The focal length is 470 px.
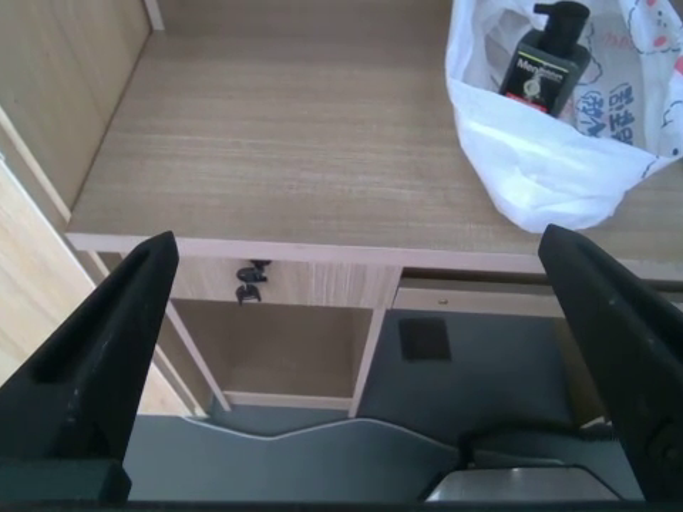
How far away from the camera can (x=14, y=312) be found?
1.812 feet

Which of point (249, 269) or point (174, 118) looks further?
point (174, 118)

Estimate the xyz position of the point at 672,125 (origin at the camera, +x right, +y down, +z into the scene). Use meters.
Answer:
(0.291, -0.115, 0.430)

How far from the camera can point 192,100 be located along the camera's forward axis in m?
0.510

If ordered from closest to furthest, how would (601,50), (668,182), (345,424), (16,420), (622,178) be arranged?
(16,420)
(622,178)
(668,182)
(601,50)
(345,424)

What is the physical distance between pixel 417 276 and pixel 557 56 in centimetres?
24.2

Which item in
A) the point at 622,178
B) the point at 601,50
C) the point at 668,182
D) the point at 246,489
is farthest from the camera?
the point at 246,489

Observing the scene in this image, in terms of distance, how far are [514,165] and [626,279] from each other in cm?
31.9

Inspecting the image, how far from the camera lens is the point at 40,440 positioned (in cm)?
6.7

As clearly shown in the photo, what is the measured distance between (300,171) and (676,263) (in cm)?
35.1

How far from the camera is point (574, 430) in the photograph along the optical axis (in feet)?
3.401

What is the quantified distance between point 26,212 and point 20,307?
22.0 centimetres

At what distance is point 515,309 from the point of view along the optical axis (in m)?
0.542

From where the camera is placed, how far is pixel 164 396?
0.832 meters

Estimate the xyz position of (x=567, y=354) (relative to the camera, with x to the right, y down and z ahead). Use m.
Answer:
(0.524, 0.231, 1.115)

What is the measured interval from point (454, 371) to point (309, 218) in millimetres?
792

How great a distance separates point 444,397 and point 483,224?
72.2 centimetres

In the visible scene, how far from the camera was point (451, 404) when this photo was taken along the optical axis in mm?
1057

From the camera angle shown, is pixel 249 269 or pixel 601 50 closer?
pixel 249 269

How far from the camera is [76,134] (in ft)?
1.373

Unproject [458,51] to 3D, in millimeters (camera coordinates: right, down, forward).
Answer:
(102, -179, 419)

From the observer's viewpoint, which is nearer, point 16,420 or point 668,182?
point 16,420

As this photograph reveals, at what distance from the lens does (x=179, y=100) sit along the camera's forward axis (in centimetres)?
50.8
